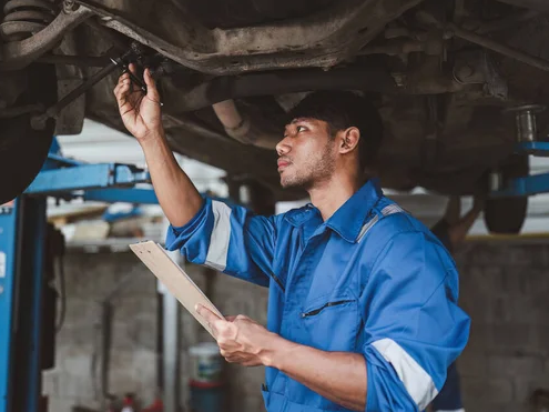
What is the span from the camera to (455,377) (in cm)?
290

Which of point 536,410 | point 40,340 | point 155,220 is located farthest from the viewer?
point 155,220

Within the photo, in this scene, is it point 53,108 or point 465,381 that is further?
point 465,381

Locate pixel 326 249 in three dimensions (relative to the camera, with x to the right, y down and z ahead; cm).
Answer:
(12, 10, 128)

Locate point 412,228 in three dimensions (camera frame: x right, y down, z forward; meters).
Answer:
(0.28, 0.05, 1.19)

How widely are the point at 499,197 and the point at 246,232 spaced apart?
1.61 meters

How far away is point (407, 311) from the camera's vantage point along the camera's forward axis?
40.3 inches

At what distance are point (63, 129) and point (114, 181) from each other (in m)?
0.39

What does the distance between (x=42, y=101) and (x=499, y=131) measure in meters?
1.51

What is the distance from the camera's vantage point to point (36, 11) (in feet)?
4.08

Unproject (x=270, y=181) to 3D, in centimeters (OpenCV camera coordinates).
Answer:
(-2, -12, 276)

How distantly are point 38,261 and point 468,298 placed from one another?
114 inches

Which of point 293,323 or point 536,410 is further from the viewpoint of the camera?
point 536,410

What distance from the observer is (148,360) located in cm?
450

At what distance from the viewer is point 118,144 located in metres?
4.72

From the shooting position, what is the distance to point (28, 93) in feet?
4.88

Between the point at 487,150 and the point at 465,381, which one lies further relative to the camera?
the point at 465,381

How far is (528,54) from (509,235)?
2909 mm

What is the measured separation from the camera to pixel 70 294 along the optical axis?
15.1ft

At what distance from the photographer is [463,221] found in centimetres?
296

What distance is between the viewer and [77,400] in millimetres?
4554

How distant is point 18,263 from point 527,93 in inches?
72.0

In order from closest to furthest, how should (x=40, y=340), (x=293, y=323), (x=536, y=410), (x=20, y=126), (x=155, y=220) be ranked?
1. (x=293, y=323)
2. (x=20, y=126)
3. (x=40, y=340)
4. (x=536, y=410)
5. (x=155, y=220)
